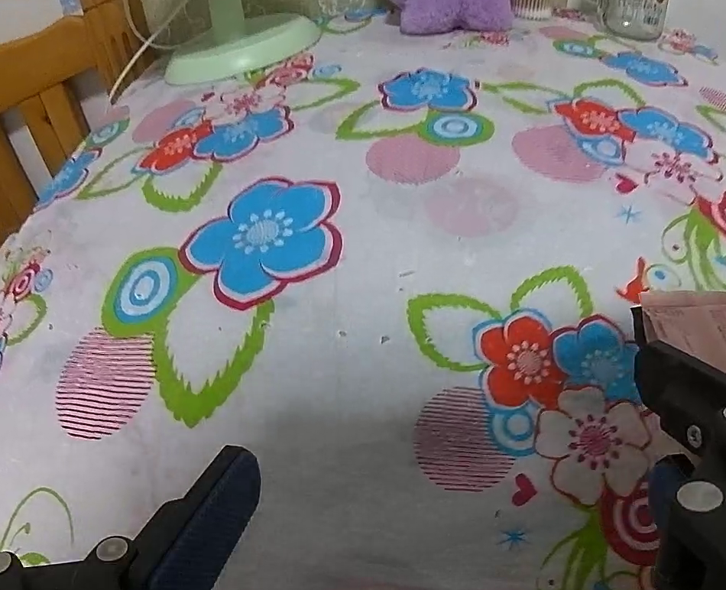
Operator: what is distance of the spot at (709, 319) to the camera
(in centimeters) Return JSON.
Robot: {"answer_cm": 11.1}
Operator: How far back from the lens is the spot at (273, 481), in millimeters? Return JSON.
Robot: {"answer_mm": 146}
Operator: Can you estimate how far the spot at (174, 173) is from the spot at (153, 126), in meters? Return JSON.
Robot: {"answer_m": 0.106}
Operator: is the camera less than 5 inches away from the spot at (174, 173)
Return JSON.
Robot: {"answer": false}
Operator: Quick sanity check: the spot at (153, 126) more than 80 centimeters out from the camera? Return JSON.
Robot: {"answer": false}
